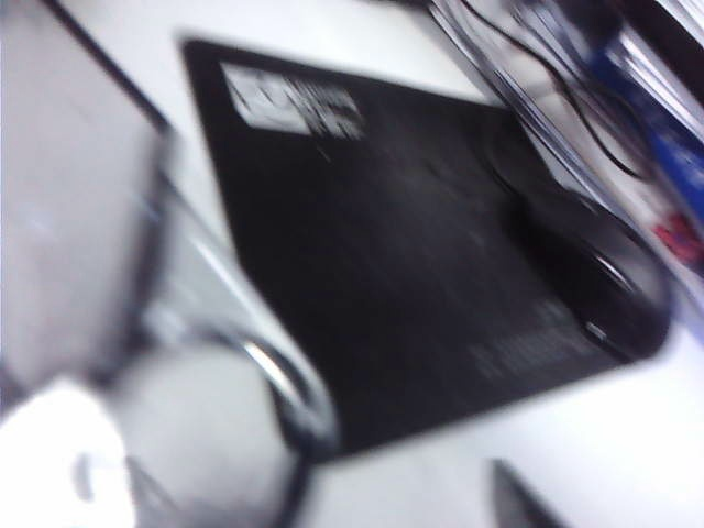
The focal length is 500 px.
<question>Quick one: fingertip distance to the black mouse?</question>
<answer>About 21.8 centimeters straight-line.</answer>
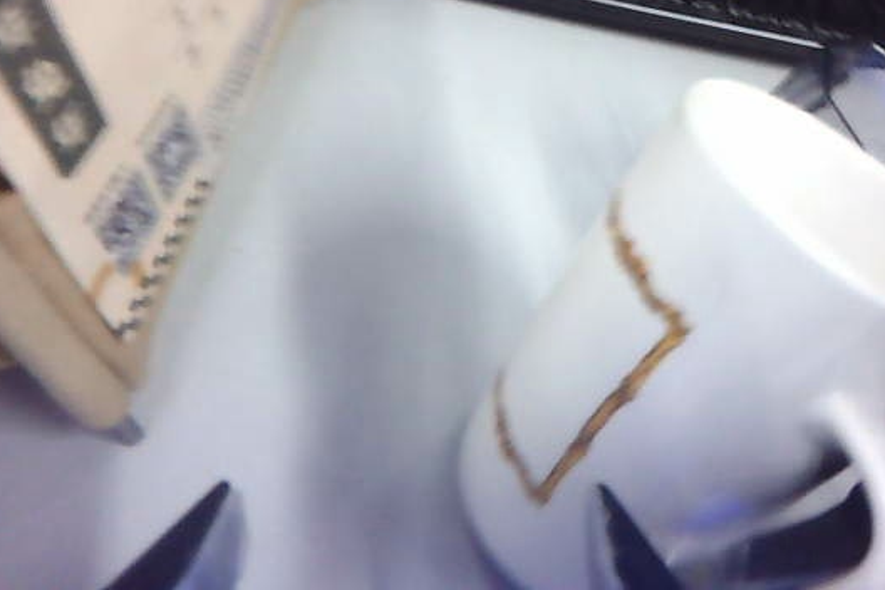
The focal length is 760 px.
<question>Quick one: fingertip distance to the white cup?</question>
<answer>About 6.1 centimeters straight-line.</answer>
